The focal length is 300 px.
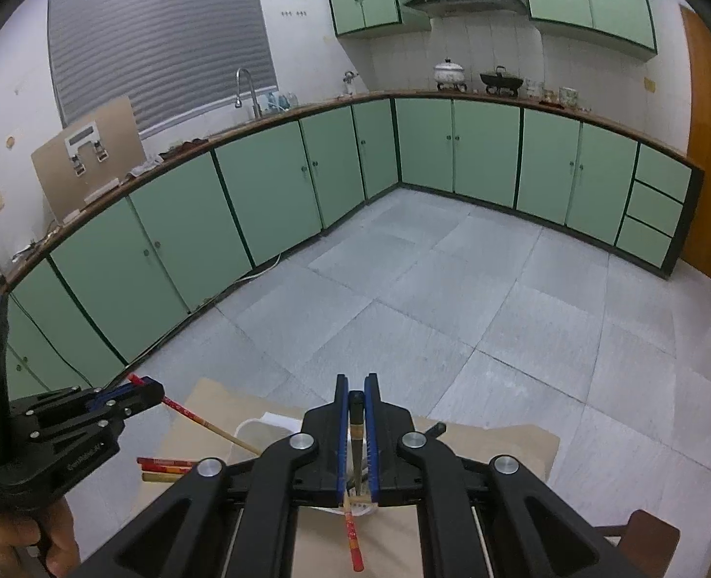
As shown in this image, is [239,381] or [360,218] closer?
[239,381]

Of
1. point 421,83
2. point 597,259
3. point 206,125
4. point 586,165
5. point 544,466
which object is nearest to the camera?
point 544,466

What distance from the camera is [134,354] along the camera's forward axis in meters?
1.16

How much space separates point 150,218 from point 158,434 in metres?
0.90

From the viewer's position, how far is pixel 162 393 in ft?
0.58

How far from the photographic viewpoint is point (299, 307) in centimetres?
137.5

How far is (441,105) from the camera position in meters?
1.66

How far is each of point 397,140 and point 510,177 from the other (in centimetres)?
88.5

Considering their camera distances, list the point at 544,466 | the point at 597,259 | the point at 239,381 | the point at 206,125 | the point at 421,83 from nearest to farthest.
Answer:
the point at 544,466 < the point at 239,381 < the point at 597,259 < the point at 206,125 < the point at 421,83

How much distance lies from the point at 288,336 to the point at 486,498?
123.5 cm

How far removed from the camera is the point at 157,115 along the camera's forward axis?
48.87 inches

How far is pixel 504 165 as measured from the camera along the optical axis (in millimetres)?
1626

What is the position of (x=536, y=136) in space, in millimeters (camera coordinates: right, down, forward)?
(1056, -915, 1354)

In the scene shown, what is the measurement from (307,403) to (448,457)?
3.277 feet

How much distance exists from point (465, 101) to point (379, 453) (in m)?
2.02

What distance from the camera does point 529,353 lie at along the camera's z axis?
3.256 feet

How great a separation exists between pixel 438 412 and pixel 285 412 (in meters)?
0.64

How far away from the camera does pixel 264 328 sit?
4.259 ft

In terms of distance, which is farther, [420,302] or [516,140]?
[516,140]

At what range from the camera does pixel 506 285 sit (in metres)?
1.30

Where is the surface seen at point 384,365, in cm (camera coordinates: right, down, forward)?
(10.7, 28.0, 106.6)

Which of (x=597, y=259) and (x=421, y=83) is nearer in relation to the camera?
(x=597, y=259)

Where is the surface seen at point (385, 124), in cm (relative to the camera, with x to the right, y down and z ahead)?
(21.6, -118.6, 192.2)
